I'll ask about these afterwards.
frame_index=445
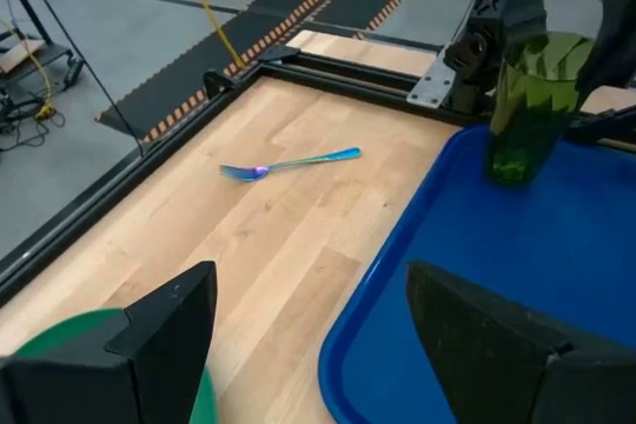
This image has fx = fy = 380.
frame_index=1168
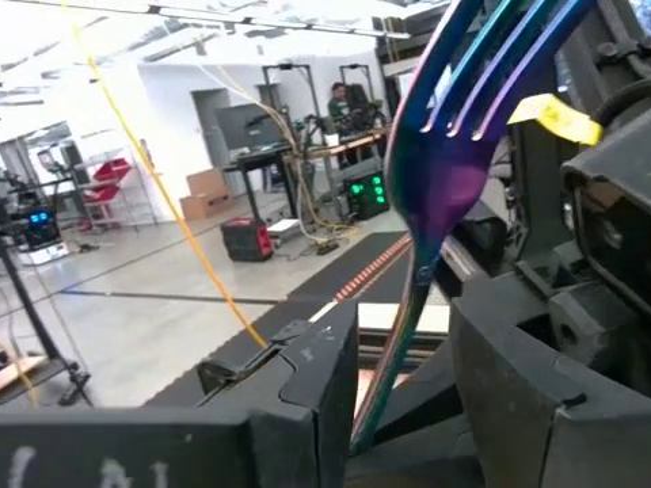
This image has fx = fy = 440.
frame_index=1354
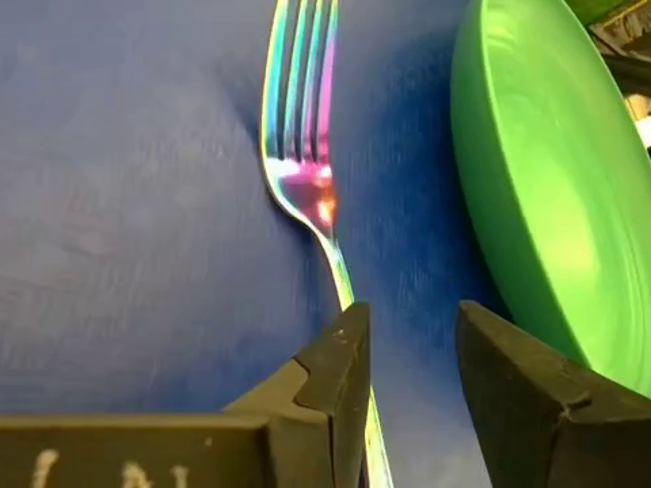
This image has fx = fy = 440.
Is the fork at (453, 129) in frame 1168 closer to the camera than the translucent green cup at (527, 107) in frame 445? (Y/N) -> Y
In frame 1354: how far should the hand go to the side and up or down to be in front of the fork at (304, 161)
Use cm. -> left by 2.9 centimetres, up by 3.5 centimetres
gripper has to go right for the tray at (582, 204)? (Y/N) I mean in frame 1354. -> Y
